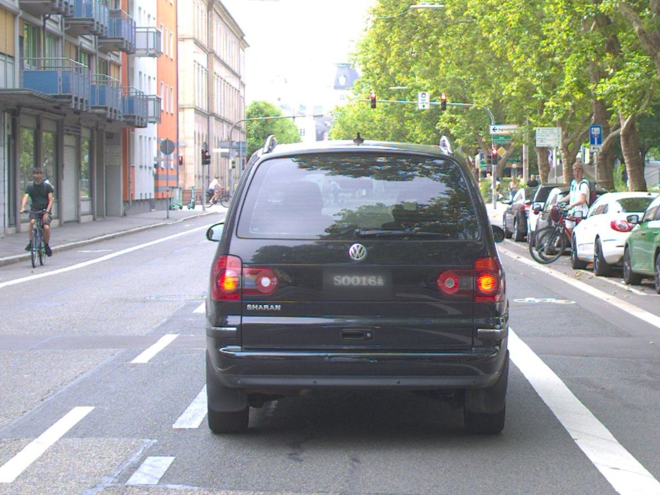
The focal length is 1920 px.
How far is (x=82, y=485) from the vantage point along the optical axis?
31.3ft

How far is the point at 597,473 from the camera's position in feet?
33.0

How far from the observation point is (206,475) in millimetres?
9839

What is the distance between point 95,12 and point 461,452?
52323mm

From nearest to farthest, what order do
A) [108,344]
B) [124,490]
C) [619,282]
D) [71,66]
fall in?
[124,490]
[108,344]
[619,282]
[71,66]

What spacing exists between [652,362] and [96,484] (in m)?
7.74

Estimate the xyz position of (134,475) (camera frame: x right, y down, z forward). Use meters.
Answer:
(-1.01, 1.16, 9.98)

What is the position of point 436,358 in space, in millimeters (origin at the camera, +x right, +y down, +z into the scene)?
(568, 588, 10236)

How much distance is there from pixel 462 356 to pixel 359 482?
3.51ft

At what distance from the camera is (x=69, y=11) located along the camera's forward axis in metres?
57.3

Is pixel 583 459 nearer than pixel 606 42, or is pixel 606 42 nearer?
pixel 583 459

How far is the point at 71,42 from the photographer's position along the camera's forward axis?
2378 inches

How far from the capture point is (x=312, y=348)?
10267mm

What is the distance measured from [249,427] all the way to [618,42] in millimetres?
54115

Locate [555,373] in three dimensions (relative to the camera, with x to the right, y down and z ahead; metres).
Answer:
(1.77, 0.98, 15.06)

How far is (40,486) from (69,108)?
164ft

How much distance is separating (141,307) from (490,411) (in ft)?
39.6

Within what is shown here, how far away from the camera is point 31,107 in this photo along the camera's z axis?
2097 inches

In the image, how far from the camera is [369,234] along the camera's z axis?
33.7ft

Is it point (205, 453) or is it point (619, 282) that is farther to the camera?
point (619, 282)

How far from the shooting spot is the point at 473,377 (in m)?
10.2

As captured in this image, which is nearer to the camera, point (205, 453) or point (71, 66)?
point (205, 453)

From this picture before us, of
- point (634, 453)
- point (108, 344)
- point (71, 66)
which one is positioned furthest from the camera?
point (71, 66)
